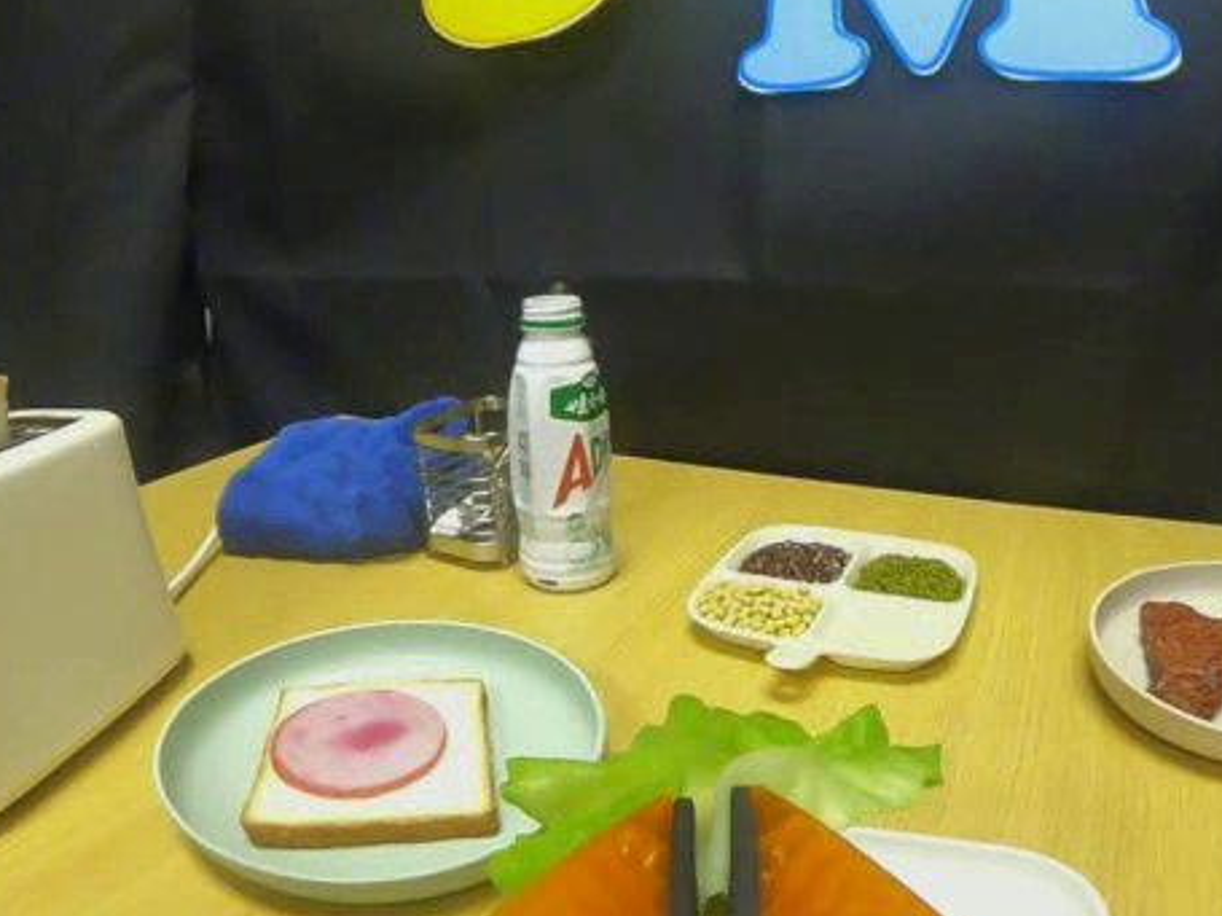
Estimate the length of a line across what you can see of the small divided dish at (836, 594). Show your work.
True size ≈ 16.5 cm
Opposite edges: (696, 586), (968, 616)
Size in pixels = √((968 - 696)² + (616 - 586)²) = 274 px
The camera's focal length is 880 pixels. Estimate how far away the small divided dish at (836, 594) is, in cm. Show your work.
Distance = focal length × true size / size in pixels = 880 × 16.5 / 274 = 53.0 cm
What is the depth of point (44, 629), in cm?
31.5
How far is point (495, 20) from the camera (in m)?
0.767
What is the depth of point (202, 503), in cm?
70.6
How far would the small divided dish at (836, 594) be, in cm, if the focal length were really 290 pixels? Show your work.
Distance = focal length × true size / size in pixels = 290 × 16.5 / 274 = 17.5 cm
